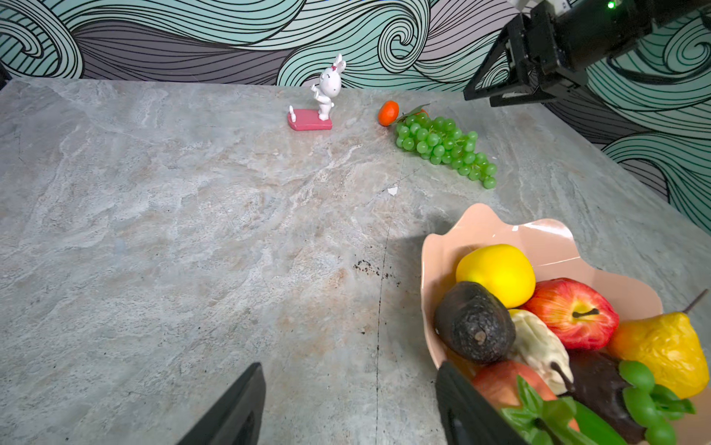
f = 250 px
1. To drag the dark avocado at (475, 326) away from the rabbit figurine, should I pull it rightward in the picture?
yes
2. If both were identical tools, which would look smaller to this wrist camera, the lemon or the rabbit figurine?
the rabbit figurine
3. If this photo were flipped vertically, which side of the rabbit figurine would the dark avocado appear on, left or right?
right
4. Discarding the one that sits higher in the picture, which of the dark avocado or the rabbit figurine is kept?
the dark avocado
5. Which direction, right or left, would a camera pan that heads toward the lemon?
right
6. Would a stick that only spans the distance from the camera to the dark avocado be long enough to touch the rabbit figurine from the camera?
no
